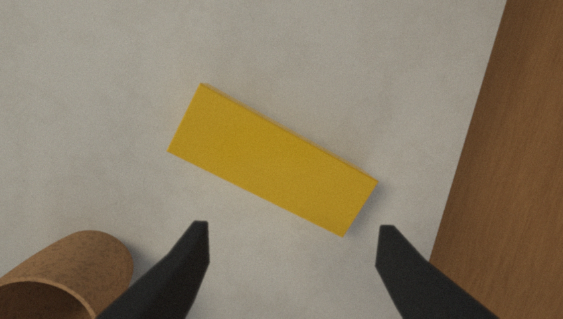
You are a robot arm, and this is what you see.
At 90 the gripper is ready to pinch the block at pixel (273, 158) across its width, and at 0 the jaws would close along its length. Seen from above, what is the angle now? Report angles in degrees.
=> 28
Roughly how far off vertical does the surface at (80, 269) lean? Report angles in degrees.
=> 1
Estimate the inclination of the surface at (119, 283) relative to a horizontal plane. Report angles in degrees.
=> 86
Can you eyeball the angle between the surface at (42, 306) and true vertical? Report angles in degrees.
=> 6
